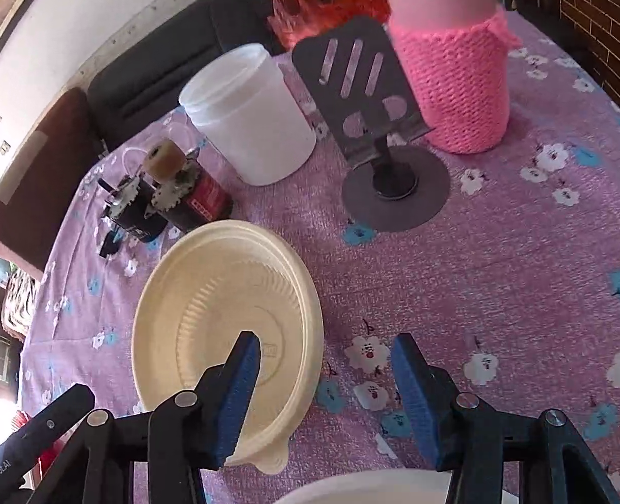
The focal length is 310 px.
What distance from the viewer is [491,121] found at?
17.7cm

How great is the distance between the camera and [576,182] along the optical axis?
156mm

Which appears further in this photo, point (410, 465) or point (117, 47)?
point (117, 47)

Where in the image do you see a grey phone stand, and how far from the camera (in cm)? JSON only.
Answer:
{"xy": [380, 130], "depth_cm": 17.7}

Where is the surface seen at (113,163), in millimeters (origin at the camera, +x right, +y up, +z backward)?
(-385, 173, -508)

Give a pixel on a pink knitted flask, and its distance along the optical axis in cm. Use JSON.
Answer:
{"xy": [451, 58], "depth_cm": 14.1}

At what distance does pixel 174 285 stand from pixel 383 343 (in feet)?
0.49

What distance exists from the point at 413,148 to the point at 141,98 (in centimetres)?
142.1

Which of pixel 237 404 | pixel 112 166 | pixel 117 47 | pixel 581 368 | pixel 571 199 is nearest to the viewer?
pixel 237 404

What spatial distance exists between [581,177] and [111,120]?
170.9 cm

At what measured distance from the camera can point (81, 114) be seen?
1271 mm

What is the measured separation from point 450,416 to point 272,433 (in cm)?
8.9

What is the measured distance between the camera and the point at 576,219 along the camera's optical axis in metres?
0.15

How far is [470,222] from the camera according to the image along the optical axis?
18.6cm

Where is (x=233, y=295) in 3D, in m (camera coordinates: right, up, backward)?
(-0.055, -0.031, -0.218)

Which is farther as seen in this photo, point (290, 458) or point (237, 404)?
point (290, 458)

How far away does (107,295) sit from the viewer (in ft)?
1.04

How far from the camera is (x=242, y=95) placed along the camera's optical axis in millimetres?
203

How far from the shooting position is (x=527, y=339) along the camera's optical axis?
139 mm
